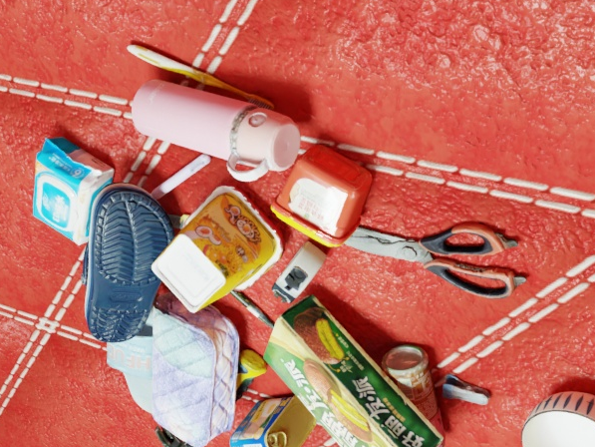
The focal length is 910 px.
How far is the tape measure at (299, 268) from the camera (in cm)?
108.3
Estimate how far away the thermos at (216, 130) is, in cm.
98.9
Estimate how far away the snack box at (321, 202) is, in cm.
98.8
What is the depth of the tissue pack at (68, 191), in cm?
120.8
